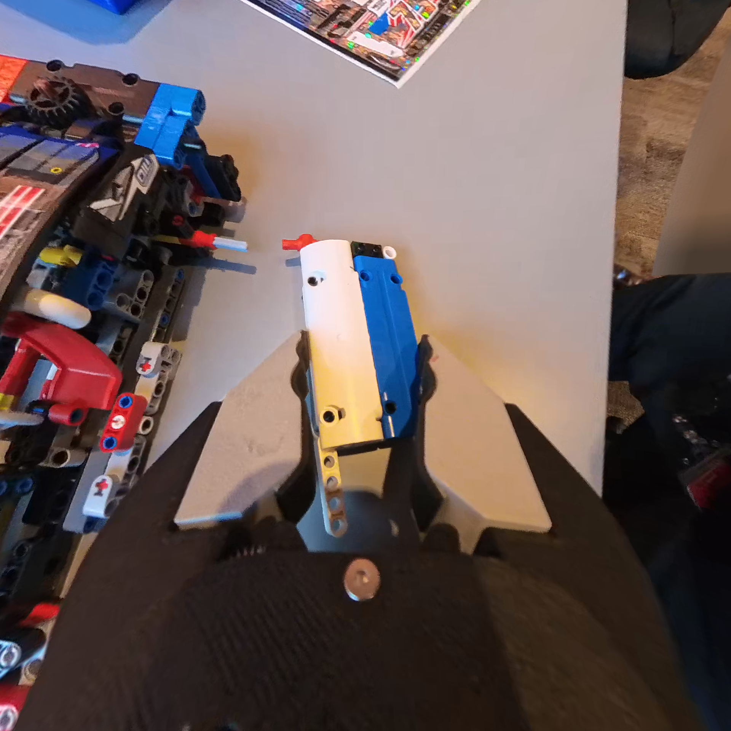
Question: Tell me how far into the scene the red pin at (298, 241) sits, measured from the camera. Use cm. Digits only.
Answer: 15.2

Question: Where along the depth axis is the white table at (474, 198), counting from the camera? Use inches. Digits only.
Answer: 7.0

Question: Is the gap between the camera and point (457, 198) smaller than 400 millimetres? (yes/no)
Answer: yes

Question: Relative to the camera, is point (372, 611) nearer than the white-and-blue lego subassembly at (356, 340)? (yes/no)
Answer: yes

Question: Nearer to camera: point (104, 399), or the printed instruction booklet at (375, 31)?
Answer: point (104, 399)

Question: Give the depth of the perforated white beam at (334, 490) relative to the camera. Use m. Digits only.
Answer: 0.122

